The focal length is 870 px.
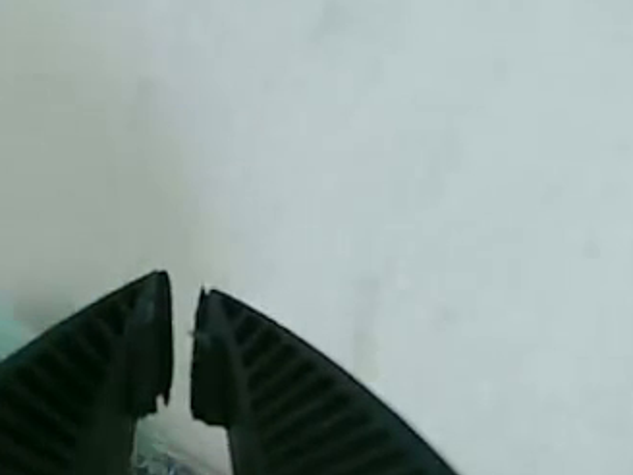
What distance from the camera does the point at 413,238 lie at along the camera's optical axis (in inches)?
6.63

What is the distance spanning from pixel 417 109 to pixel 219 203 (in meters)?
0.043

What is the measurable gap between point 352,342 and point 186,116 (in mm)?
53

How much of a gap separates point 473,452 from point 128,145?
0.085m

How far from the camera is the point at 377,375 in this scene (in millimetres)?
165

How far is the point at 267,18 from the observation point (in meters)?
0.168

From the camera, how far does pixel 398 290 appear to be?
0.548 ft

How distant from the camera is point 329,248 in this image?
0.166 metres

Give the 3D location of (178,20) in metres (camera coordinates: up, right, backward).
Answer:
(0.042, -0.027, -0.166)

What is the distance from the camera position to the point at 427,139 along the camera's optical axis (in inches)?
6.70

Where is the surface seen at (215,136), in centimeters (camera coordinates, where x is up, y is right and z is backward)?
(1.9, -1.9, -16.5)

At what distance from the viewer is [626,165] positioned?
175 millimetres

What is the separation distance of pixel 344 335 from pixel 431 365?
0.055 feet

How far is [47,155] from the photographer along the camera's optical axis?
16.0 cm

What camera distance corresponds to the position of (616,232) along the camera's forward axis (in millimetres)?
174

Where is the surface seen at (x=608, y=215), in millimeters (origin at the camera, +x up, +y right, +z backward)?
(5, 55, -174)

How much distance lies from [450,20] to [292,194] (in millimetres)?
47

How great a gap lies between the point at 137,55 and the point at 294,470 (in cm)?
9.6
